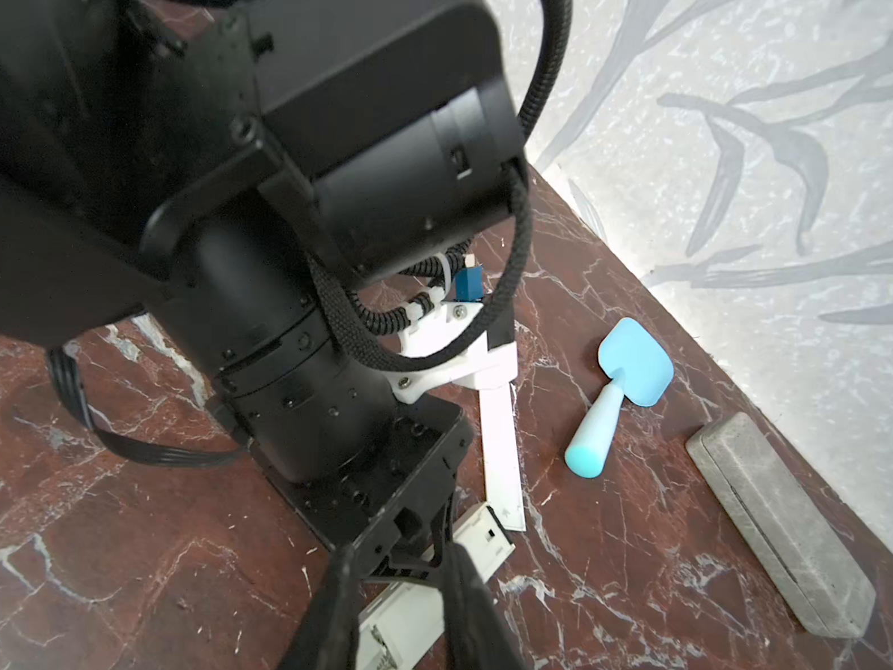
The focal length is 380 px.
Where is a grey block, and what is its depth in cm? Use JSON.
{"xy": [822, 583], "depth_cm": 30.0}
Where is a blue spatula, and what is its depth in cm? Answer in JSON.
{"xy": [633, 361], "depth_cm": 37.1}
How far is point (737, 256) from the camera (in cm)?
43.4
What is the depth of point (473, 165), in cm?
9.1
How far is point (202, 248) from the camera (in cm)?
10.5
